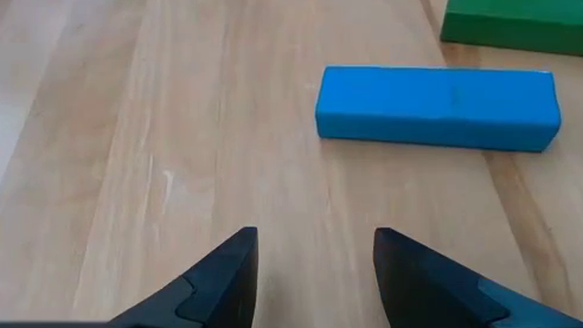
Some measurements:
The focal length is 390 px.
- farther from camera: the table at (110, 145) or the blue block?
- The table.
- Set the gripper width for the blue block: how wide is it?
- 2.7 cm.
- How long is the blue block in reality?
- 7.6 cm.
